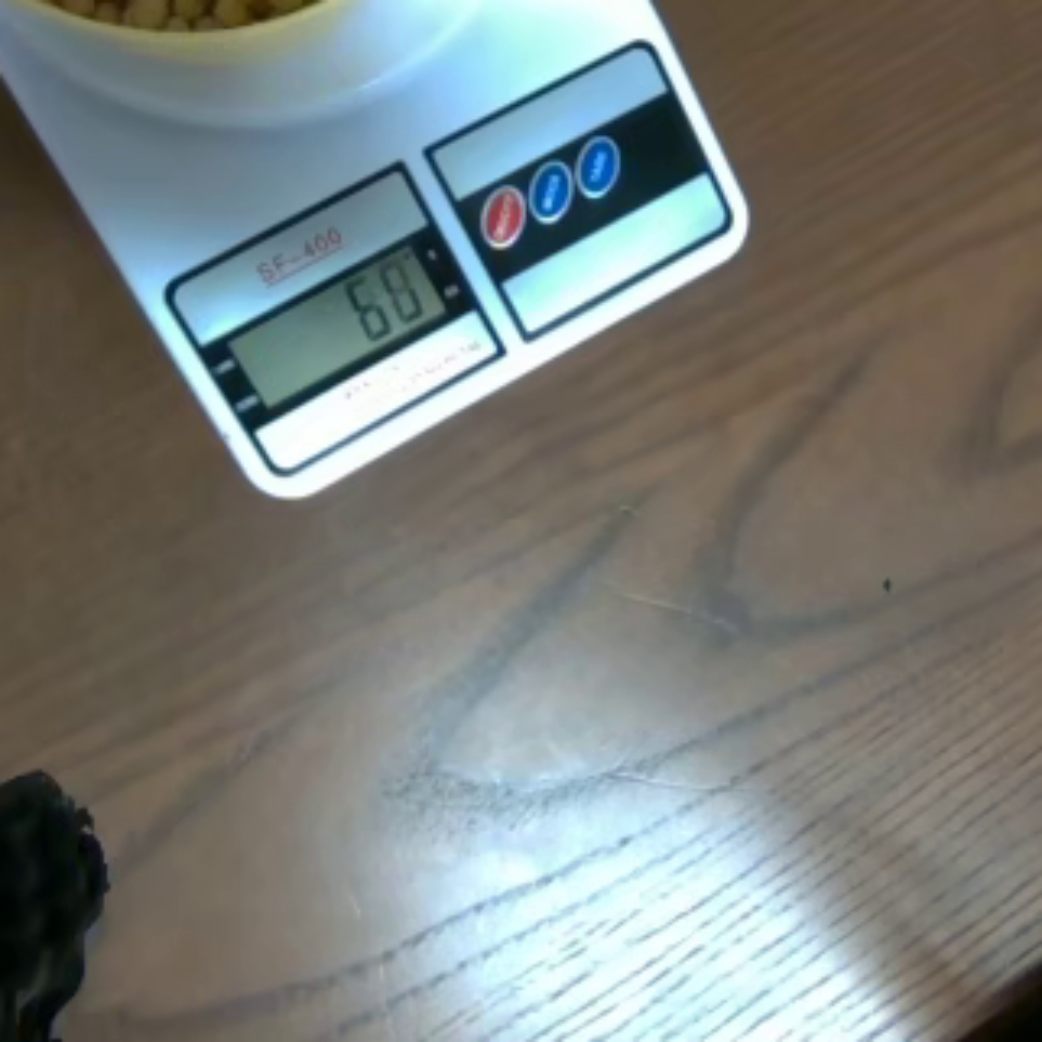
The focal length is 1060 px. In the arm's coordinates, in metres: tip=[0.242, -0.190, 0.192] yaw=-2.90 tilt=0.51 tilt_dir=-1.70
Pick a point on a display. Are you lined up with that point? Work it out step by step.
Display: at (361, 316)
Spot straight below the gripper: (444, 613)
Offset right in the image: about -0.024 m
Offset up in the image: about 0.078 m
Image right, in the arm's axes = (cos(yaw), sin(yaw)) = (cos(-2.90), sin(-2.90)) = (-0.971, -0.239)
Image up, in the arm's axes = (-sin(yaw), cos(yaw)) = (0.239, -0.971)
Move = offset right * image right + offset up * image up = -0.024 * (-0.971, -0.239) + 0.078 * (0.239, -0.971) = (0.042, -0.070) m
New position = tip + move = (0.242, -0.190) + (0.042, -0.070) = (0.284, -0.260) m
Length of the move = sqrt(0.042^2 + (-0.070)^2) = 0.082 m
Lined up (within 0.02 m)? 0.082 >= 0.02, so no
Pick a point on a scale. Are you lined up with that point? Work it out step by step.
Scale: at (381, 251)
Spot straight below the gripper: (444, 613)
Offset right in the image: about -0.019 m
Offset up in the image: about 0.094 m
Image right, in the arm's axes = (cos(yaw), sin(yaw)) = (cos(-2.90), sin(-2.90)) = (-0.971, -0.239)
Image up, in the arm's axes = (-sin(yaw), cos(yaw)) = (0.239, -0.971)
Move = offset right * image right + offset up * image up = -0.019 * (-0.971, -0.239) + 0.094 * (0.239, -0.971) = (0.041, -0.087) m
New position = tip + move = (0.242, -0.190) + (0.041, -0.087) = (0.283, -0.277) m
Length of the move = sqrt(0.041^2 + (-0.087)^2) = 0.096 m
Lined up (within 0.02 m)? 0.096 >= 0.02, so no
